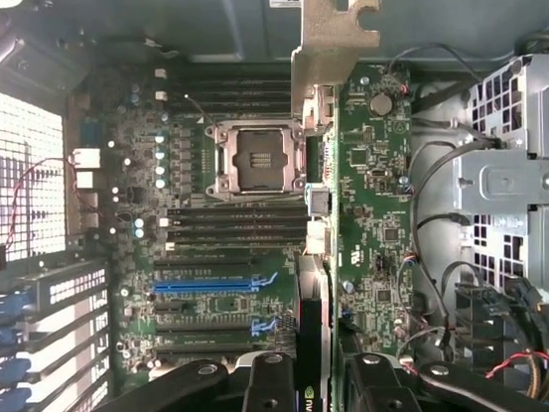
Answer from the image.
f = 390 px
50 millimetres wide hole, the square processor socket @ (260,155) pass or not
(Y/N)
N
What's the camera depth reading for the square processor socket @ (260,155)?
The square processor socket @ (260,155) sits about 364 millimetres away.
